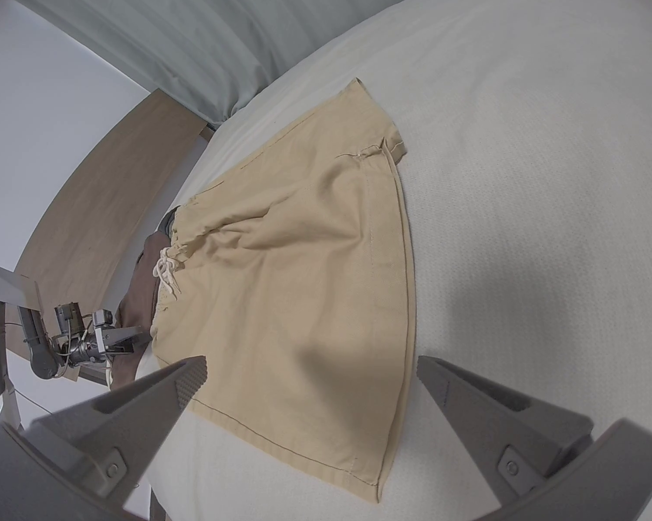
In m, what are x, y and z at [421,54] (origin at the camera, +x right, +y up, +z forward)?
(0.146, 0.294, 0.238)

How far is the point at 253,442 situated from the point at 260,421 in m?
0.020

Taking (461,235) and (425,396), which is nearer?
(425,396)

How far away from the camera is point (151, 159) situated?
2.866 feet

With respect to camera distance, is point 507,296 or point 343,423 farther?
point 343,423

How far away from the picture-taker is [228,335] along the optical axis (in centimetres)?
21.8

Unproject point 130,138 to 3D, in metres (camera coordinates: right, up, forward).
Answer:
(-0.966, 0.599, 0.787)

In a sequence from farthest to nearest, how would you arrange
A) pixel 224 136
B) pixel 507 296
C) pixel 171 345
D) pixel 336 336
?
1. pixel 224 136
2. pixel 171 345
3. pixel 336 336
4. pixel 507 296

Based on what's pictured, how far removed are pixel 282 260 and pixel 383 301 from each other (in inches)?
4.39

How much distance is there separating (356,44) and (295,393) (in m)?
0.759

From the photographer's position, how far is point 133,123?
796 mm

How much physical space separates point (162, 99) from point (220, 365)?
4.933 feet

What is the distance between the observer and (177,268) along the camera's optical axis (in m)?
0.354

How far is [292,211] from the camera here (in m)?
0.177

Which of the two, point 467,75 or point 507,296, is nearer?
point 507,296

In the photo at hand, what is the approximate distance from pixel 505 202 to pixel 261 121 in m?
0.627

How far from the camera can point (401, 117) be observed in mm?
199

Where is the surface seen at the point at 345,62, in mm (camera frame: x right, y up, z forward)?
(53, 456, 412)

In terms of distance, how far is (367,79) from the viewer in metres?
0.294

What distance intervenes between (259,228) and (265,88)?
113.4 cm

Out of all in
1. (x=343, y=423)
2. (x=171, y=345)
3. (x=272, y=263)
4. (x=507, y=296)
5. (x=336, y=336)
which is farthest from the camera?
(x=171, y=345)

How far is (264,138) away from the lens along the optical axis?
1.472 feet

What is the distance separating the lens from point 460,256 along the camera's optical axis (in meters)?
0.122
